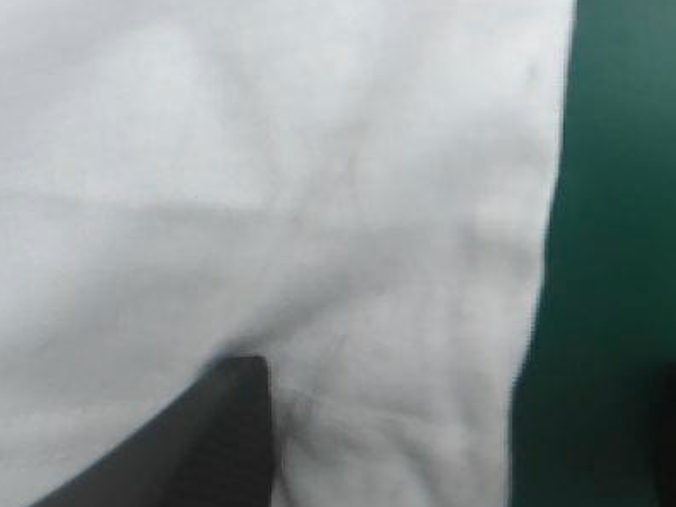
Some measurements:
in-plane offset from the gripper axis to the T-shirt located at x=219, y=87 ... 3.0 cm to the left, 5.0 cm up.
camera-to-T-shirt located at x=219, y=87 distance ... 10.1 cm.
